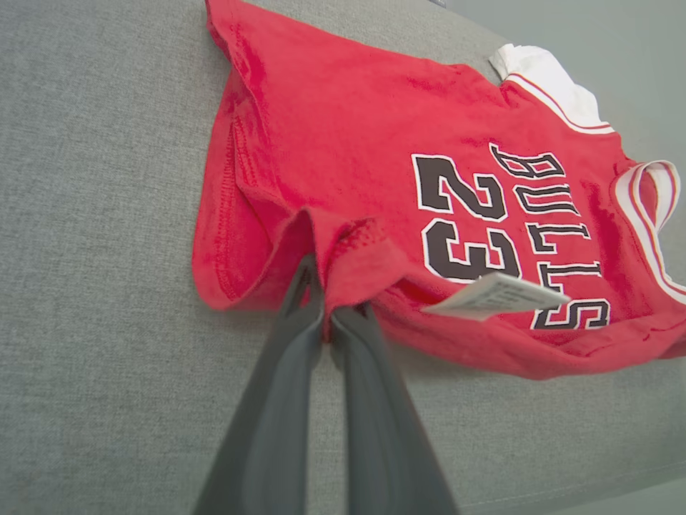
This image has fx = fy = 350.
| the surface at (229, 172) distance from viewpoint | 0.18 m |
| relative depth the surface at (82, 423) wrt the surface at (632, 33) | -0.63 m |
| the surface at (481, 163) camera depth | 0.28 m |
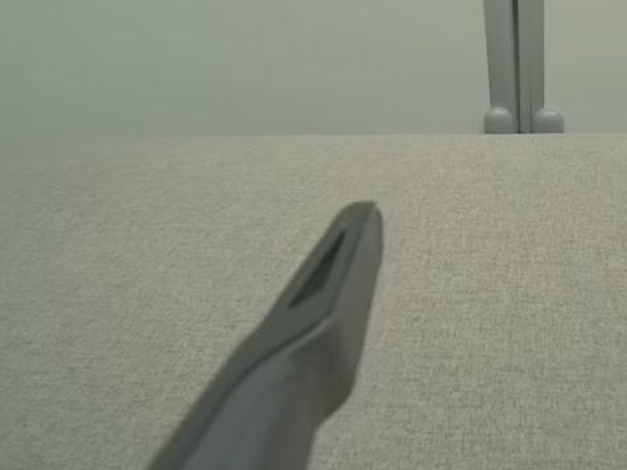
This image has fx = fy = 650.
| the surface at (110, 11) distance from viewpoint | 0.93 m |
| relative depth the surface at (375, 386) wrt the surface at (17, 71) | -0.74 m |
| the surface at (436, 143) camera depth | 0.50 m |
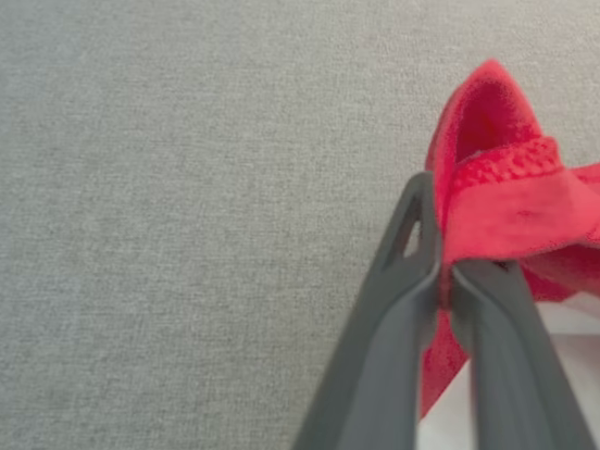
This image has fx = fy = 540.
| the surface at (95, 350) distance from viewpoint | 0.23 m |
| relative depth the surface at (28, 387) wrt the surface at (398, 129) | -0.06 m |
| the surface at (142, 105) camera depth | 0.30 m |
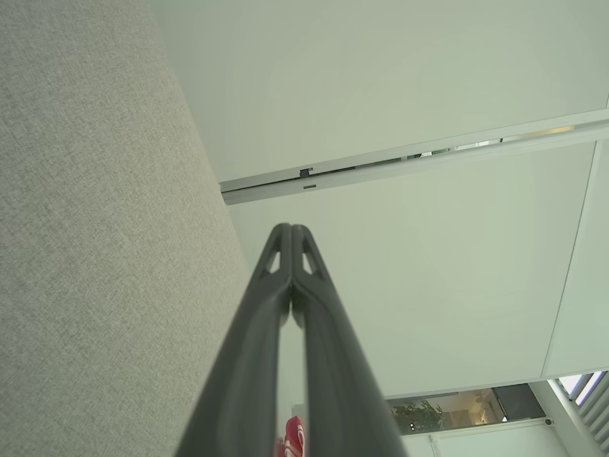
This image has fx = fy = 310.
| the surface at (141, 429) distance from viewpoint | 0.22 m |
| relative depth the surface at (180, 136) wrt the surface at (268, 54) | -0.32 m |
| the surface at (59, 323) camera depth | 0.17 m |
